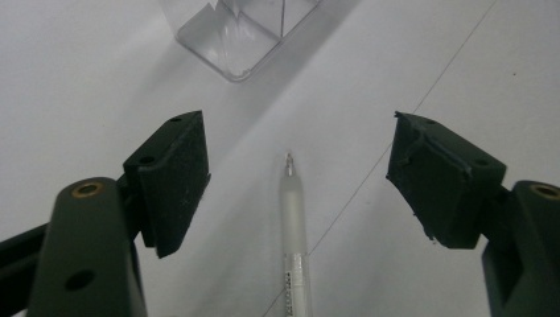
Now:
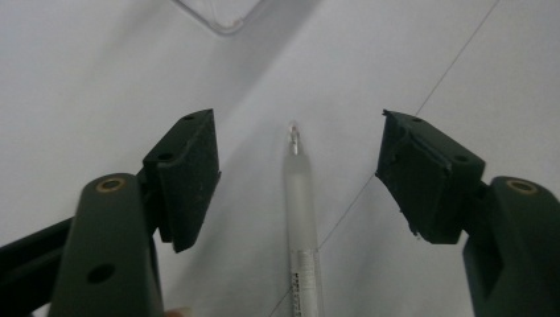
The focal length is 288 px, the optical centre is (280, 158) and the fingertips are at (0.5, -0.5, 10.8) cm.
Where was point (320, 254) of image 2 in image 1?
[309, 258]
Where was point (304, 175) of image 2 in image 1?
[297, 192]
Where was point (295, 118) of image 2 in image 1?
[289, 147]
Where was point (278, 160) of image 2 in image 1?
[275, 181]
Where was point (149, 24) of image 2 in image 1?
[176, 73]
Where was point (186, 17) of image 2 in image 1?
[206, 68]
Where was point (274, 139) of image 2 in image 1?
[271, 164]
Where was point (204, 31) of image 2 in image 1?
[218, 78]
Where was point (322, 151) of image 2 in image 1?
[312, 174]
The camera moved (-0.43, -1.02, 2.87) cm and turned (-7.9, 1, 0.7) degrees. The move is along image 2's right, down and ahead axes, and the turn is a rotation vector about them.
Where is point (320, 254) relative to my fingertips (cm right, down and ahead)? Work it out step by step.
Match in image 1: (309, 258)
Lens distortion: small
With the camera's turn undone = (309, 258) rotated by (7.9, -1, -0.7) degrees = (304, 215)
Parallax in y = 215 - 254 = -39 px
Pixels from centre = 215 - 158 = 57 px
Depth = (focal length × move down - pixels from centre × move ahead) / parallax = (288 × (-1.02) - 57 × 2.87) / (-39) = (-293.76 - 163.59) / (-39) = -457.35 / (-39) = 11.7 cm
Right of the camera = (x - centre x) × depth / focal length = (320 - 280) × 11.7 / 288 = 1.6 cm
Down from the camera = (y - centre y) × depth / focal length = (254 - 158) × 11.7 / 288 = 3.9 cm
From the fingertips = (right, down, depth) - fingertips = (1.6, 3.9, 11.7) - (0.5, -0.5, 10.8) = (1.1, 4.4, 0.9) cm
Would the fingertips close on that exact spot? no
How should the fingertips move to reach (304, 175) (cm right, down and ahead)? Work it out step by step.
Match in image 1: (297, 192)
Lens distortion: small
With the camera's turn undone = (297, 192) rotated by (7.9, -1, -0.7) degrees = (292, 152)
Parallax in y = 152 - 175 = -23 px
Pixels from centre = 152 - 158 = -6 px
Depth = (focal length × move down - pixels from centre × move ahead) / parallax = (288 × (-1.02) - (-6) × 2.87) / (-23) = (-293.76 - (-17.22)) / (-23) = -276.54 / (-23) = 12.0 cm
Right of the camera = (x - centre x) × depth / focal length = (304 - 280) × 12.0 / 288 = 1.0 cm
Down from the camera = (y - centre y) × depth / focal length = (175 - 158) × 12.0 / 288 = 0.7 cm
From the fingertips = (right, down, depth) - fingertips = (1.0, 0.7, 12.0) - (0.5, -0.5, 10.8) = (0.5, 1.2, 1.2) cm
Would the fingertips close on that exact spot? maybe
